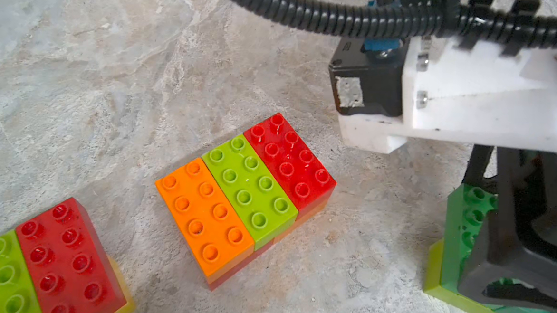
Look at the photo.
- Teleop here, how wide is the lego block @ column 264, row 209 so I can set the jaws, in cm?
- 2.9 cm.
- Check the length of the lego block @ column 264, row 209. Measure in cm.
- 6.4 cm.
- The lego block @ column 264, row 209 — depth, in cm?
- 18.8 cm.
